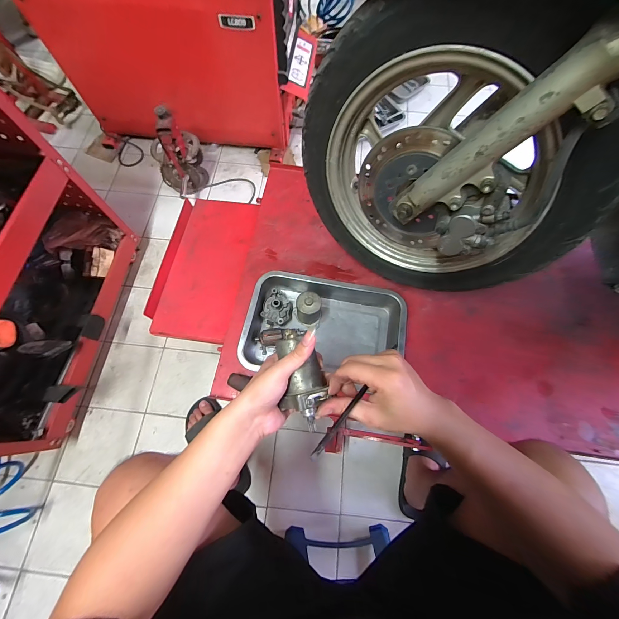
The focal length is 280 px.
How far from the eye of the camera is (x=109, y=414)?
2.698ft

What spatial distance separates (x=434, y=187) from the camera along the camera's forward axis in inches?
13.83

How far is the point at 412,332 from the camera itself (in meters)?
0.595

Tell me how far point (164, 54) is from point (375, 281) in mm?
1145

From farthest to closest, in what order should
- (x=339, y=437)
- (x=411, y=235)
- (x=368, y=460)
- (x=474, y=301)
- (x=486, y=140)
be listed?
(x=368, y=460)
(x=339, y=437)
(x=474, y=301)
(x=411, y=235)
(x=486, y=140)

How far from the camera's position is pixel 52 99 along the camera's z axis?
1244 millimetres

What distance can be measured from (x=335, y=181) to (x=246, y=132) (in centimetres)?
86.4

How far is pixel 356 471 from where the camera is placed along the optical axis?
0.773m

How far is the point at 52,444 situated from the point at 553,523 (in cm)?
100.5

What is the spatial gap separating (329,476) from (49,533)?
2.404 feet

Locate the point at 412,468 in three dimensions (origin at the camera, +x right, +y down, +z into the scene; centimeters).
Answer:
(26.1, 40.0, 70.7)

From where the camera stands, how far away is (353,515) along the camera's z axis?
0.736 metres

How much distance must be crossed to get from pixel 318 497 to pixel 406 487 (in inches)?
9.19

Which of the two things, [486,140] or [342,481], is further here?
[342,481]

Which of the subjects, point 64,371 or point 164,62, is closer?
point 64,371

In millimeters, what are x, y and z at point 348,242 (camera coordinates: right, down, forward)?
(81, -139, 583)

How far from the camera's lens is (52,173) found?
64.1 cm

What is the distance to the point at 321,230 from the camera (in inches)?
26.19

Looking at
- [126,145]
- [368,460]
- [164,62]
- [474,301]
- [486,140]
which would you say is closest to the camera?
[486,140]

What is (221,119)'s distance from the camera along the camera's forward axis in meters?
1.134

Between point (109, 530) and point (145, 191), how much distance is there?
45.34 inches

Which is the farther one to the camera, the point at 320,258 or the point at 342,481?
the point at 342,481

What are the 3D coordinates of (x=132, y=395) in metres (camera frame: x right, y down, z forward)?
(-0.533, 0.257, 0.841)
